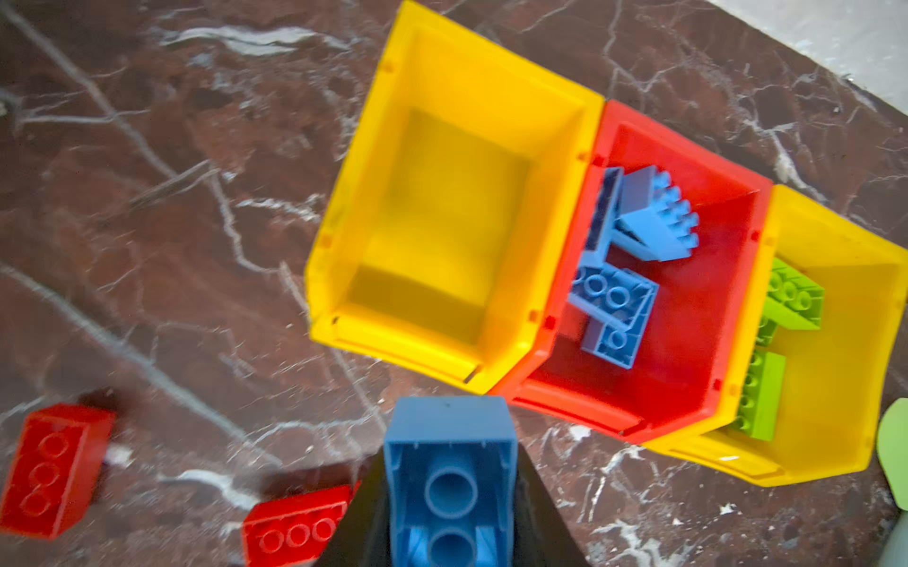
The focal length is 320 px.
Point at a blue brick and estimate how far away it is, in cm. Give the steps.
Location: (452, 438)
Edges: (388, 481), (514, 481)
Span in the image = 514 - 388 = 126 px
Real span ≈ 3.0 cm
Depth = focal length * real span / span in the image = 320 * 3.0 / 126 = 7.6 cm
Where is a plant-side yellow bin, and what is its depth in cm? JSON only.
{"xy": [440, 243], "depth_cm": 24.1}
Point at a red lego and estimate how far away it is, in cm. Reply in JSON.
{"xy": [291, 526], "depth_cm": 20.7}
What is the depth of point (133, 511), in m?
0.211
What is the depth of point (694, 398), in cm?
19.4
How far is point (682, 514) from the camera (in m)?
0.274
